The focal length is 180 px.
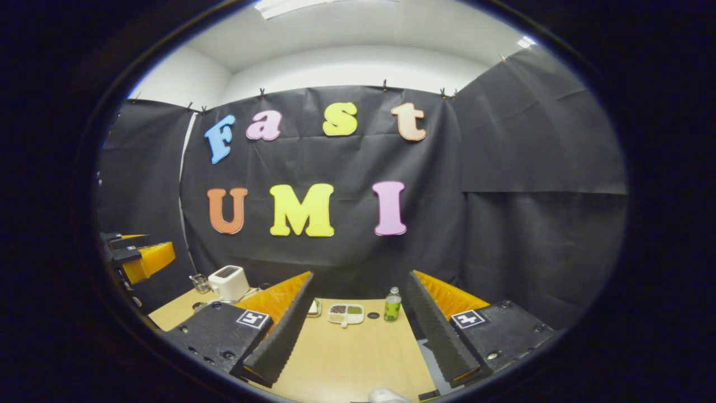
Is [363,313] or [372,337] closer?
[372,337]

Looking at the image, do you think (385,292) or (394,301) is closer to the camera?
(394,301)

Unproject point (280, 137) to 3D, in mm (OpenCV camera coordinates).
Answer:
(-453, -443, 895)

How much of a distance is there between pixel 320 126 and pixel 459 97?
920mm

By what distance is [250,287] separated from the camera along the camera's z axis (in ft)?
2.736

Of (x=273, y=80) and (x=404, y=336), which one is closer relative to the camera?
(x=404, y=336)

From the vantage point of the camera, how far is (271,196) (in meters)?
0.912

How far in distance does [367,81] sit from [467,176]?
0.912 metres

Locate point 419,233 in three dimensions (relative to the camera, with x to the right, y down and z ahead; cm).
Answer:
(33.1, 16.9, 93.7)

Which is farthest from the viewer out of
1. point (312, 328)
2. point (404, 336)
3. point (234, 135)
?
point (234, 135)

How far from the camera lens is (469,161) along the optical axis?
0.849m

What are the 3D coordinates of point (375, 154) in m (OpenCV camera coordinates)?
(0.083, -0.309, 0.919)

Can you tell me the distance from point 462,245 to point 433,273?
25.3 cm

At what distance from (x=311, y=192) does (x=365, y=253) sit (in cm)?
47.0

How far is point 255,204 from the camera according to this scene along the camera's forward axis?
0.893 m

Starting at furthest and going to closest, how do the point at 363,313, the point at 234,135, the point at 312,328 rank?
the point at 234,135, the point at 363,313, the point at 312,328

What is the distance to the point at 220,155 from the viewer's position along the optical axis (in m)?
0.807

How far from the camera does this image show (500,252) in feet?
2.037

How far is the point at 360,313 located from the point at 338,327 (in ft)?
0.429

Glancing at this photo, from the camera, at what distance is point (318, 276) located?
92.1cm

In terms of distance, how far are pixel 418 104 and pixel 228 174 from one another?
49.13 inches

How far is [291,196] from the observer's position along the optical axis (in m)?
0.926

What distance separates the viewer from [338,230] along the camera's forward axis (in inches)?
36.70
